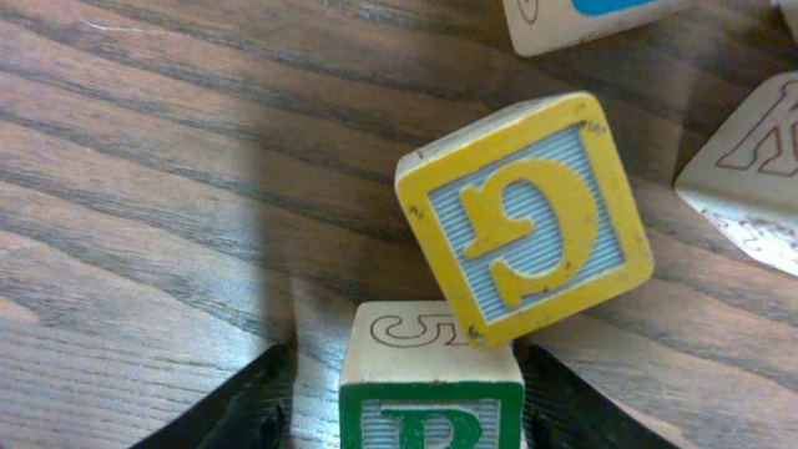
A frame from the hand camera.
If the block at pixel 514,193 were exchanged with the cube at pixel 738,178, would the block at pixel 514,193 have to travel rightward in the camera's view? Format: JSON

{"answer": "yes"}

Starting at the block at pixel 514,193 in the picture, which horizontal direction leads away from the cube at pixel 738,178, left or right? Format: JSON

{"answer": "left"}

